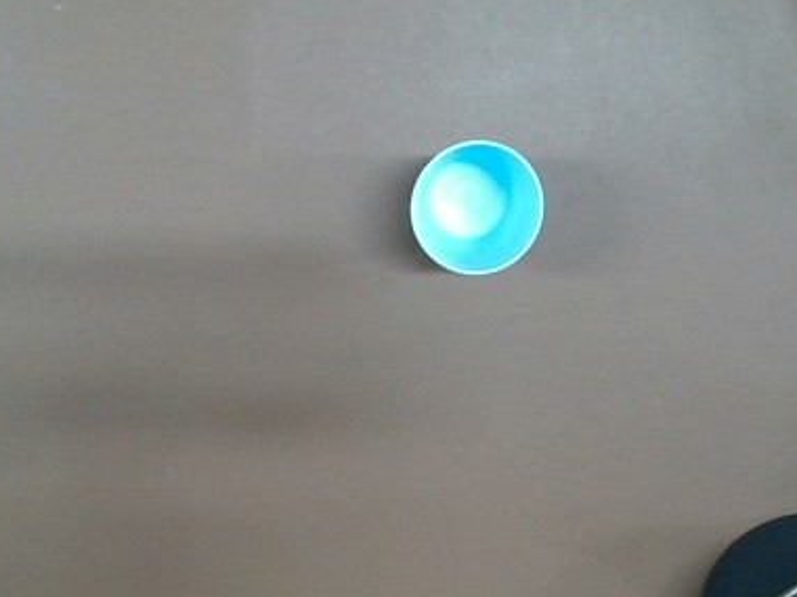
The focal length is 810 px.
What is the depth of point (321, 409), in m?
0.592
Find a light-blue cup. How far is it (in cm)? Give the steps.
Pixel: (479, 191)
Edge pixels: (477, 141), (477, 273)
Size in pixels = 273 - 141 = 132 px
Physical size ≈ 8.3 cm
Distance from the camera = focal length · physical size / size in pixels = 810 · 8.3 / 132 = 50.9 cm
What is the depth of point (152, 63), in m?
0.533
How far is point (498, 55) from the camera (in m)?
0.524
